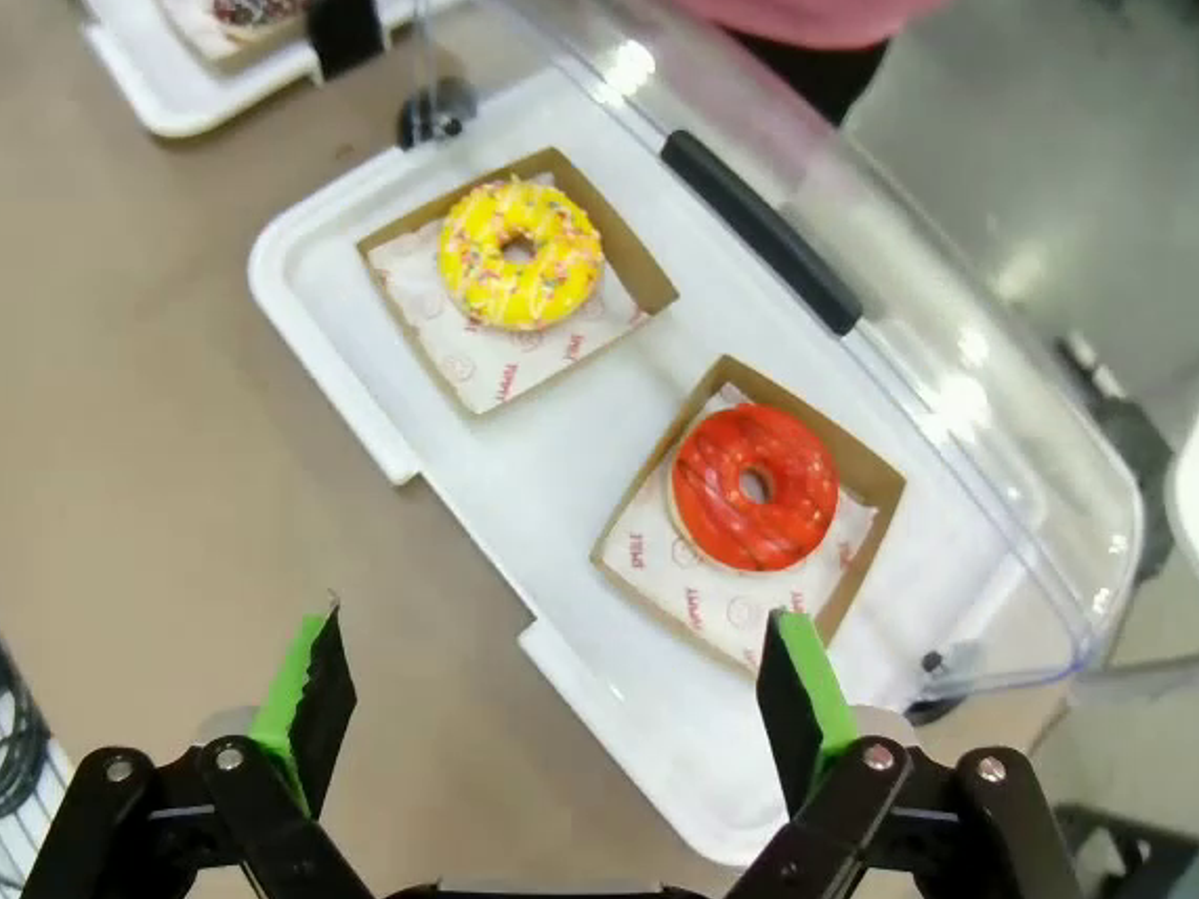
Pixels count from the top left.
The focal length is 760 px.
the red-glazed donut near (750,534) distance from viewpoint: 37.6 centimeters
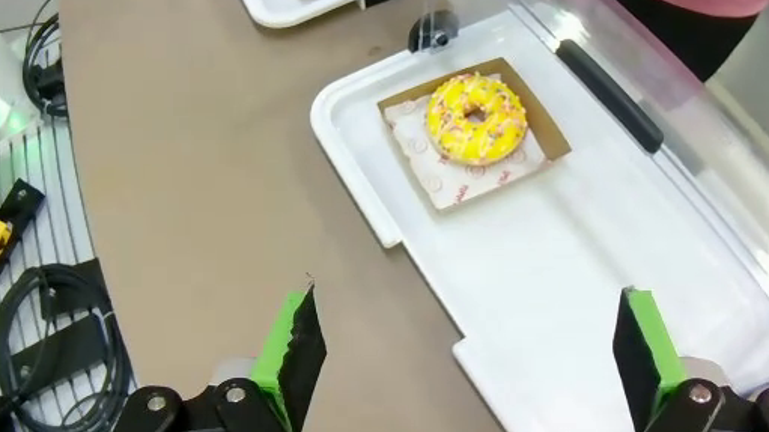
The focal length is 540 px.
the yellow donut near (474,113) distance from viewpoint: 52.9 centimeters
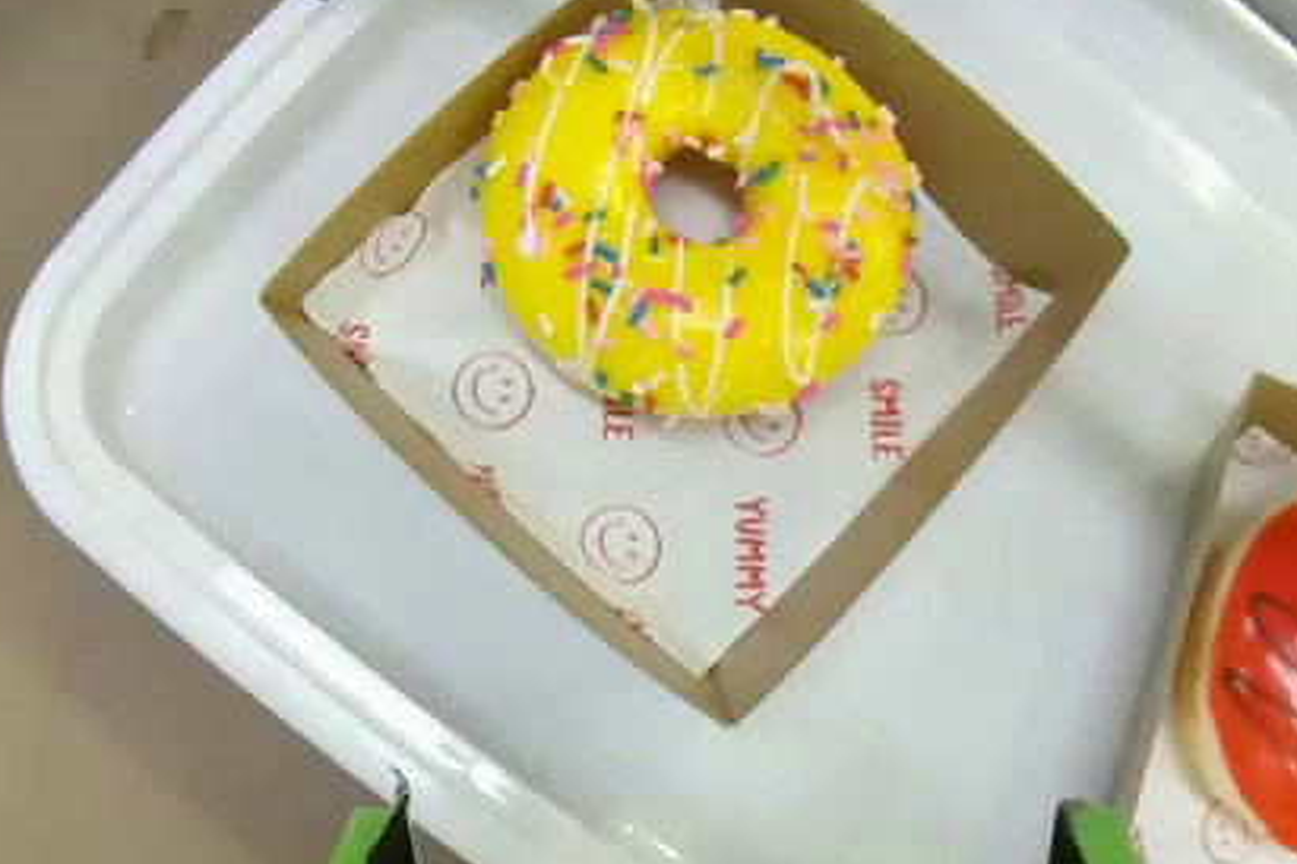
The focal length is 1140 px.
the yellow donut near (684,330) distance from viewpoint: 22.2 centimeters
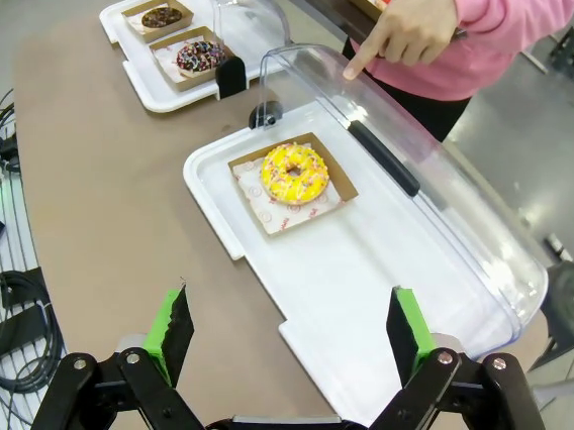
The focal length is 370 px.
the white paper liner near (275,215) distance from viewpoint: 50.4 centimeters
